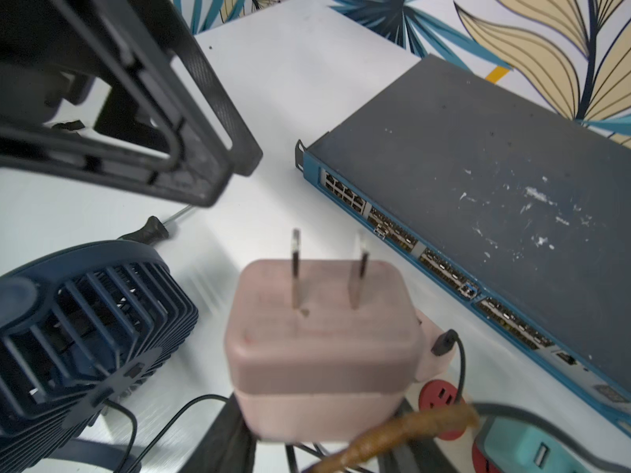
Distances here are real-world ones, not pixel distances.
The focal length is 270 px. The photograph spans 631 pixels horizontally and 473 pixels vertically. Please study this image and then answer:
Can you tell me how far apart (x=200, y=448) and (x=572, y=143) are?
1.526 feet

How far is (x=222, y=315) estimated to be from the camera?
10.26 inches

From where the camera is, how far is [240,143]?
0.433 feet

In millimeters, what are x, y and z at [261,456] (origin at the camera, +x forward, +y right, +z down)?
(211, -43, 161)

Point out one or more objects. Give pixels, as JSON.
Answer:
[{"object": "pink plug", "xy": [324, 347]}]

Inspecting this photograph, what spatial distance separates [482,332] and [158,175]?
0.982 feet

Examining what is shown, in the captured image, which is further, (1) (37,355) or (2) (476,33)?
(2) (476,33)

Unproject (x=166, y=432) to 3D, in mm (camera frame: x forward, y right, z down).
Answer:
(216, -120, 147)

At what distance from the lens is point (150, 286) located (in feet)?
0.572

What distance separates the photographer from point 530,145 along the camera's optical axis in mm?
327

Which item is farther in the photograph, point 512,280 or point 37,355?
point 512,280

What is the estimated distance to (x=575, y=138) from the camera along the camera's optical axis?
334 mm

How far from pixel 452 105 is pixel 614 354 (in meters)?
0.296

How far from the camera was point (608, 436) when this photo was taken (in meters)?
0.226

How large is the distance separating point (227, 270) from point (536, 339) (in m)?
0.298

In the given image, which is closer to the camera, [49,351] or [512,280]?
[49,351]

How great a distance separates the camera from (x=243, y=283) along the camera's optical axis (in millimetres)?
61

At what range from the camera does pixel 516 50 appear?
1.330 ft
